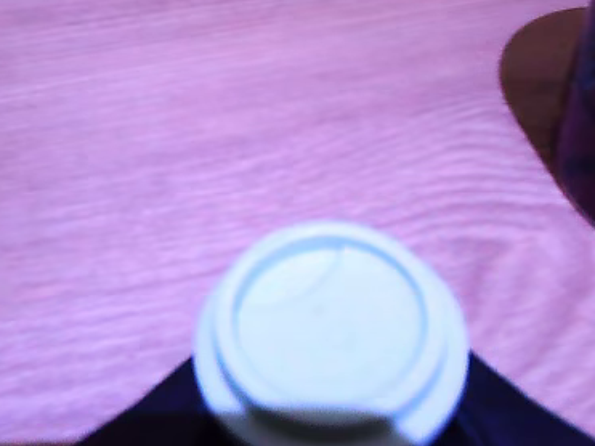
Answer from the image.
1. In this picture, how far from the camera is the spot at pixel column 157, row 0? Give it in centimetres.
21.3 cm
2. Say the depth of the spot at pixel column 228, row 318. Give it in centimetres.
9.3 cm
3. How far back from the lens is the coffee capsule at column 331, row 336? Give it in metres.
0.093 m
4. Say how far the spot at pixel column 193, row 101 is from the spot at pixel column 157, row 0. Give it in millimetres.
47 mm
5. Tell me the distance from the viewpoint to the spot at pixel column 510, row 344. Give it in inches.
5.7 in
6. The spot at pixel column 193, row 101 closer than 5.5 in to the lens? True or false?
False
